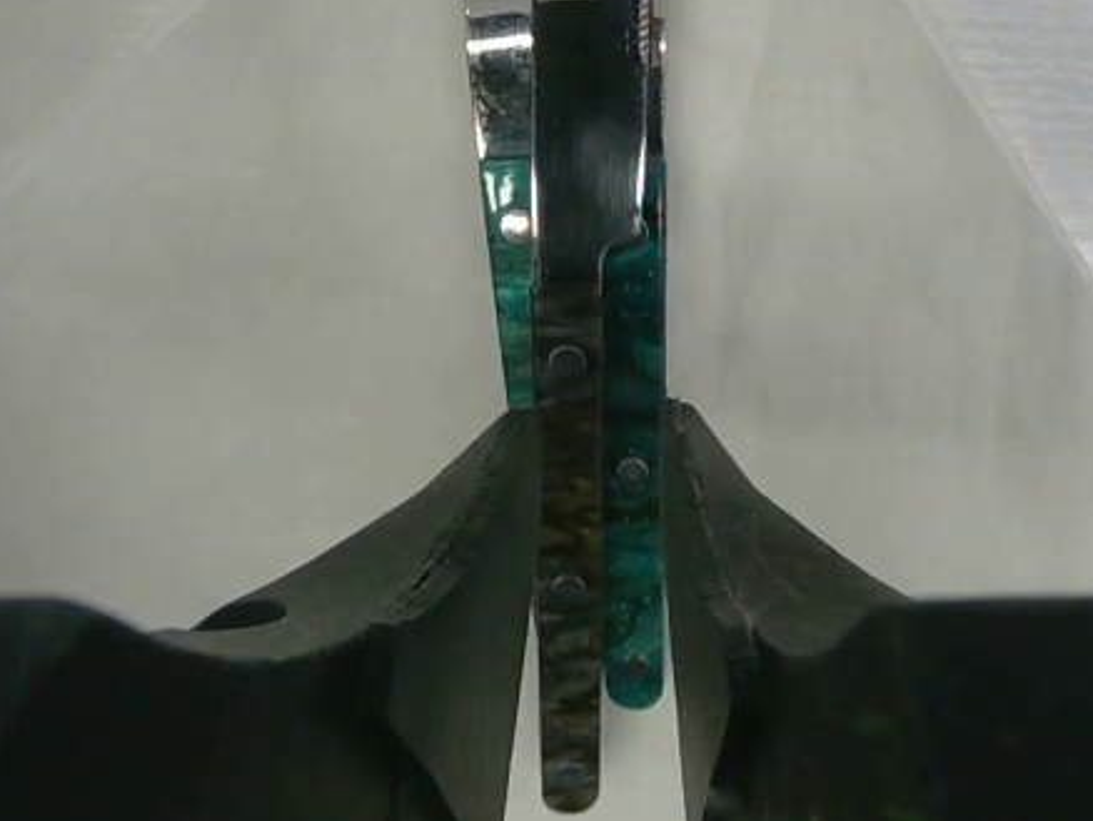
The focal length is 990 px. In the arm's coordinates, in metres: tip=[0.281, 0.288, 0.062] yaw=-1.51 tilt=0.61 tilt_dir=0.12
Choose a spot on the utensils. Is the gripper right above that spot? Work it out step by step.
Utensils: pixel (587, 73)
Where the gripper would land: (608, 385)
Gap right in the image ≈ -0.002 m
Gap up in the image ≈ 0.052 m
Image right, in the arm's axes = (cos(yaw), sin(yaw)) = (cos(-1.51), sin(-1.51)) = (0.061, -0.998)
Image up, in the arm's axes = (-sin(yaw), cos(yaw)) = (0.998, 0.061)
Move = gap right × image right + gap up × image up = -0.002 × (0.061, -0.998) + 0.052 × (0.998, 0.061) = (0.052, 0.005) m
New position = tip + move = (0.281, 0.288) + (0.052, 0.005) = (0.333, 0.293) m
Length of the move = √(0.052² + 0.005²) = 0.052 m
Lined up (within 0.02 m)? 0.052 ≥ 0.02, so no
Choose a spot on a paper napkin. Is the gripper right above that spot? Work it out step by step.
Paper napkin: pixel (203, 323)
Where the gripper would land: (608, 385)
Gap right in the image ≈ -0.078 m
Gap up in the image ≈ 0.007 m
Image right, in the arm's axes = (cos(yaw), sin(yaw)) = (cos(-1.51), sin(-1.51)) = (0.061, -0.998)
Image up, in the arm's axes = (-sin(yaw), cos(yaw)) = (0.998, 0.061)
Move = gap right × image right + gap up × image up = -0.078 × (0.061, -0.998) + 0.007 × (0.998, 0.061) = (0.002, 0.078) m
New position = tip + move = (0.281, 0.288) + (0.002, 0.078) = (0.283, 0.366) m
Length of the move = √(0.002² + 0.078²) = 0.078 m
Lined up (within 0.02 m)? 0.078 ≥ 0.02, so no
